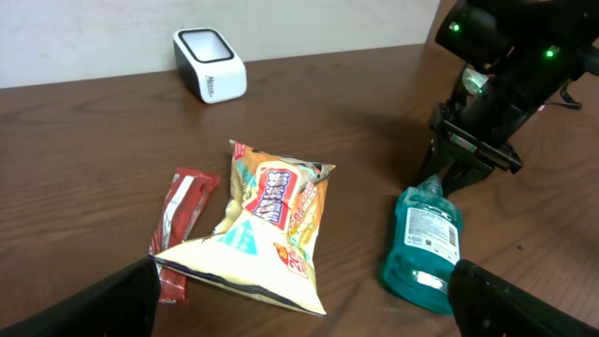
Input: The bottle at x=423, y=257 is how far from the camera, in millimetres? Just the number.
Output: 262
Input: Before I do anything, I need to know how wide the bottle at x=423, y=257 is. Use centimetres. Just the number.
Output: 6
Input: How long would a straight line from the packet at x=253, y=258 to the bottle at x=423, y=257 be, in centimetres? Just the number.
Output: 15
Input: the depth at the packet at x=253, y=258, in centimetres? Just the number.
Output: 24
